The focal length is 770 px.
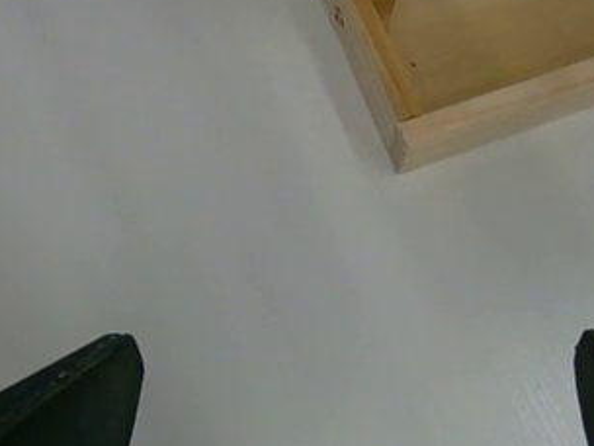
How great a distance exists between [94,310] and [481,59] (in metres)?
0.305

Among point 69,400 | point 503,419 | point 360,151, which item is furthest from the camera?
point 360,151

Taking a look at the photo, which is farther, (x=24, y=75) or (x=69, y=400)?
(x=24, y=75)

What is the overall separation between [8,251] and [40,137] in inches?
3.06

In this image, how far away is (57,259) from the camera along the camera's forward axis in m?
0.489

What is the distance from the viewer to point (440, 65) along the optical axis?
52.2cm

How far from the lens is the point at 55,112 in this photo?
51.8cm

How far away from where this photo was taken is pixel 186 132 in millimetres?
513

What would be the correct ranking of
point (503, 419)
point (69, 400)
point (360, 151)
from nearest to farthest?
1. point (69, 400)
2. point (503, 419)
3. point (360, 151)

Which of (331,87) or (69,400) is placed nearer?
(69,400)

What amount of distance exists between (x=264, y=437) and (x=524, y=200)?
8.91 inches

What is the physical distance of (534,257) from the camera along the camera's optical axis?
1.597 feet

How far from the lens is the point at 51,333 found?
0.476m

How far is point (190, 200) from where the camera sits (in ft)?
1.639

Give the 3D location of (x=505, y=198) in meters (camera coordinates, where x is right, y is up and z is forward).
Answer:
(0.138, 0.016, 0.498)

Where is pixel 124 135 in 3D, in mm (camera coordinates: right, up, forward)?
(-113, 57, 513)

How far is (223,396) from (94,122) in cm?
19.9

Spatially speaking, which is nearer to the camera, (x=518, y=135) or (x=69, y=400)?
(x=69, y=400)

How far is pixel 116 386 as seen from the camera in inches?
5.40

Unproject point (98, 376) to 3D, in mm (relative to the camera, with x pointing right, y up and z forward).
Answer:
(-33, -26, 129)

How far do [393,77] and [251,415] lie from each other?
0.223 metres

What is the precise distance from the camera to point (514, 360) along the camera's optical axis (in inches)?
18.41

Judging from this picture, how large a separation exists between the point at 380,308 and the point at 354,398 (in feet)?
0.191
